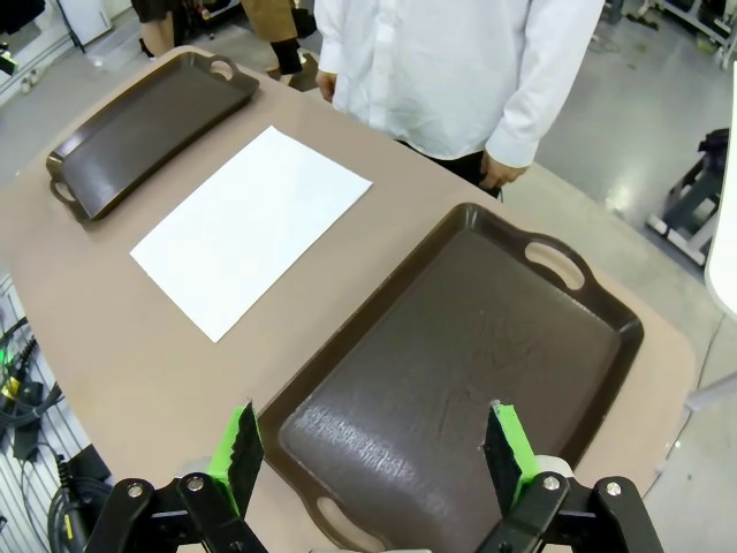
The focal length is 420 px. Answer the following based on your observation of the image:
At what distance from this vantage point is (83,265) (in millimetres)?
527

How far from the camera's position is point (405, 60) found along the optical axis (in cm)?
58.3

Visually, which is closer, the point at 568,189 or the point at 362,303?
the point at 362,303

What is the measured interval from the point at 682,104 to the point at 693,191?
132.6 cm

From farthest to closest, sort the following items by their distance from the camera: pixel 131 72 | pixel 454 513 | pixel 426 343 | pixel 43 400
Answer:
pixel 131 72, pixel 43 400, pixel 426 343, pixel 454 513

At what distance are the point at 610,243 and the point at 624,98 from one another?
1233 mm

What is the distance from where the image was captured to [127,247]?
0.54 metres

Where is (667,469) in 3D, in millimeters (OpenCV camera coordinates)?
(1085, 664, 1141)

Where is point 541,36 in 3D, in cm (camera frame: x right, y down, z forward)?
(22.9, -33.7, 45.3)

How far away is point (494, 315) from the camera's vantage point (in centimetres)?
46.6

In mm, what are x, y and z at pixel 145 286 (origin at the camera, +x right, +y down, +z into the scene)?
(-302, -2, 505)

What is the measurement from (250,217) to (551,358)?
0.42 meters

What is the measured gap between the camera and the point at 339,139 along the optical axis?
2.001ft

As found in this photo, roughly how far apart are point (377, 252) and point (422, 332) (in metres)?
0.12

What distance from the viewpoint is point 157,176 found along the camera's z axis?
59.6cm

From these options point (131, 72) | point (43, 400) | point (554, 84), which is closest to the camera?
point (554, 84)

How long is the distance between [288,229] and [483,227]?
0.823 feet

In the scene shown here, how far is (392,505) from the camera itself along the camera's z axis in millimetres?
375

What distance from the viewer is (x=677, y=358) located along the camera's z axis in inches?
17.14

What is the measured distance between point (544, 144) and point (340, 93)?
1456mm

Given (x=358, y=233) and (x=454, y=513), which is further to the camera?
(x=358, y=233)

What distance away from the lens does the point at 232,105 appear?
2.060 feet

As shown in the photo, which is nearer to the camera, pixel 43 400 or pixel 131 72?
pixel 43 400
